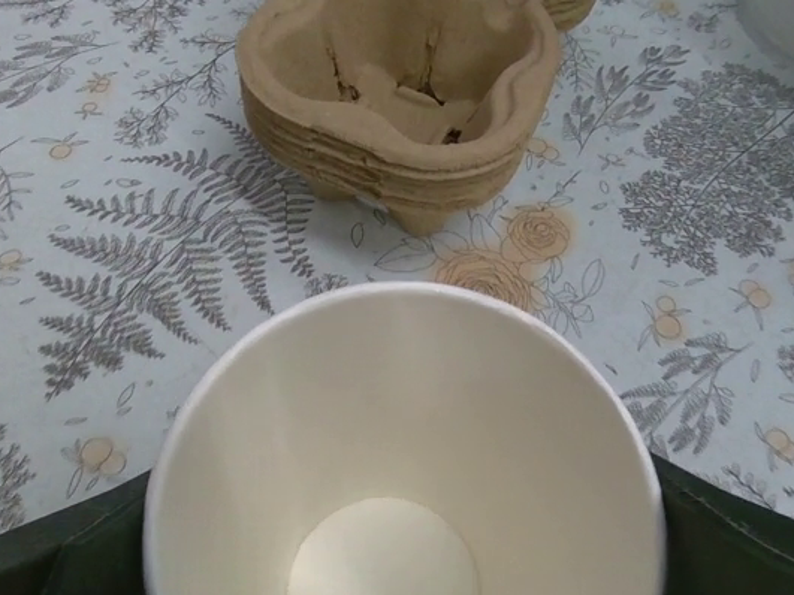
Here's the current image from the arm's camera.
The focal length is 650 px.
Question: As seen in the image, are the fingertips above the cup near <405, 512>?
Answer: yes

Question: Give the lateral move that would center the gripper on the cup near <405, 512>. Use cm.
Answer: 0.3 cm left

